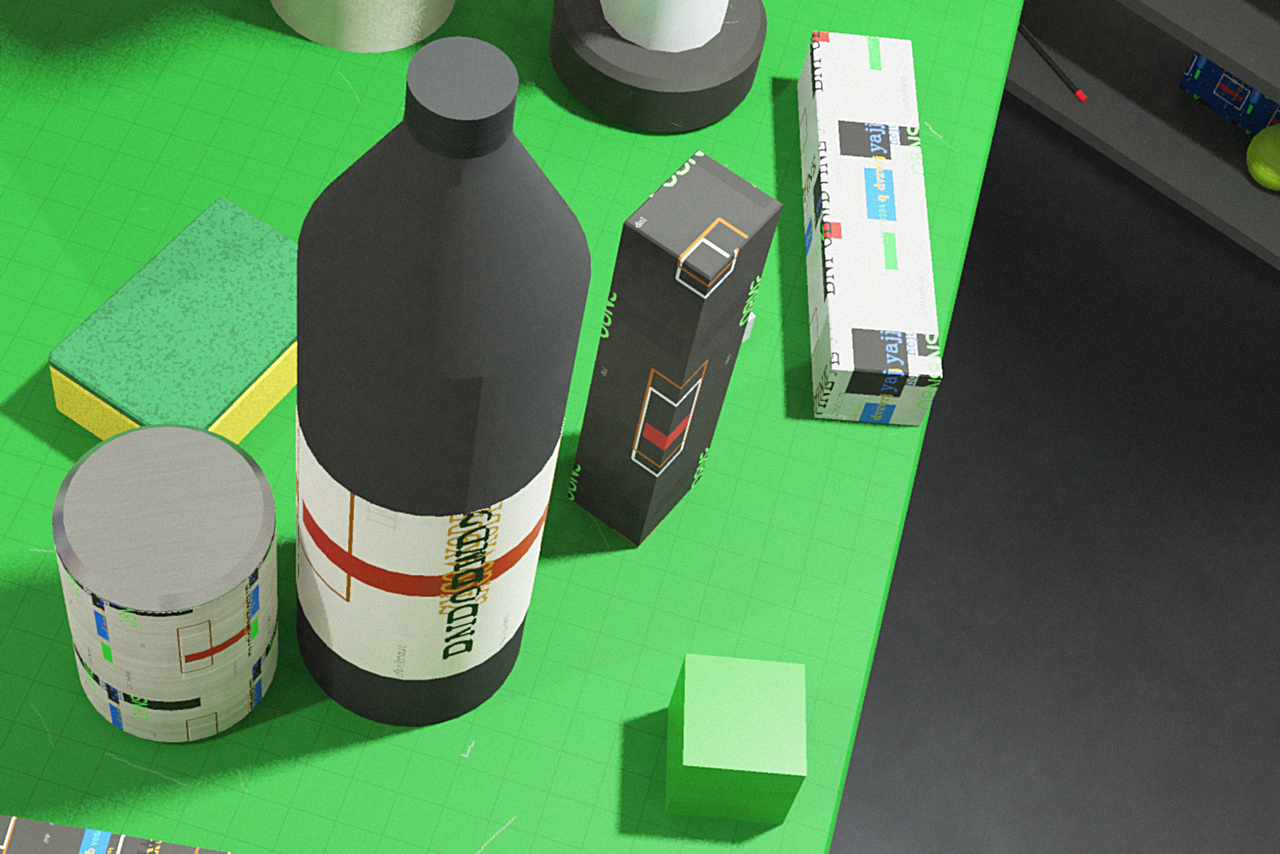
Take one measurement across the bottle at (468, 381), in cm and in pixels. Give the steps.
Real size ≈ 8.5 cm
Opposite edges: (296, 380), (570, 383)
Size in pixels = √((570 − 296)² + (383 − 380)²) = 274 px
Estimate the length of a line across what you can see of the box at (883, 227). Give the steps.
Real size ≈ 5.5 cm
Opposite edges: (805, 231), (927, 225)
Size in pixels = √((927 − 805)² + (231 − 225)²) = 122 px
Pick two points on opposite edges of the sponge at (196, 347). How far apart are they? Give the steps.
Real size ≈ 7.6 cm
Opposite edges: (132, 277), (261, 418)
Size in pixels = √((261 − 132)² + (418 − 277)²) = 191 px
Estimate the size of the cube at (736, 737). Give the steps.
Real size ≈ 6.1 cm
Opposite edges: (730, 819), (743, 659)
Size in pixels = √((743 − 730)² + (819 − 659)²) = 161 px
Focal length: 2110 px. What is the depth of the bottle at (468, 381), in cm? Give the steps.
Depth = focal length × real size ÷ size in pixels = 2110 × 8.5 ÷ 274 = 65.5 cm
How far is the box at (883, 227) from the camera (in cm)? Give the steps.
Depth = focal length × real size ÷ size in pixels = 2110 × 5.5 ÷ 122 = 95.1 cm
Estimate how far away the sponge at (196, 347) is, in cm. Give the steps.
Depth = focal length × real size ÷ size in pixels = 2110 × 7.6 ÷ 191 = 84.0 cm
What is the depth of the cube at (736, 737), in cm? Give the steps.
Depth = focal length × real size ÷ size in pixels = 2110 × 6.1 ÷ 161 = 79.9 cm
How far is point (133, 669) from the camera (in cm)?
73.0
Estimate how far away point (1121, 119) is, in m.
2.181
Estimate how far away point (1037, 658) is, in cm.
183.0
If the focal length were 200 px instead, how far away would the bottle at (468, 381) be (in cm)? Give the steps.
Depth = focal length × real size ÷ size in pixels = 200 × 8.5 ÷ 274 = 6.2 cm
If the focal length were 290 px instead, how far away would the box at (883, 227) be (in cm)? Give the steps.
Depth = focal length × real size ÷ size in pixels = 290 × 5.5 ÷ 122 = 13.1 cm
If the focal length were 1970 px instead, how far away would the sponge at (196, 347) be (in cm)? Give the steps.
Depth = focal length × real size ÷ size in pixels = 1970 × 7.6 ÷ 191 = 78.4 cm
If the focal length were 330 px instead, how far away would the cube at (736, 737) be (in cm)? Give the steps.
Depth = focal length × real size ÷ size in pixels = 330 × 6.1 ÷ 161 = 12.5 cm
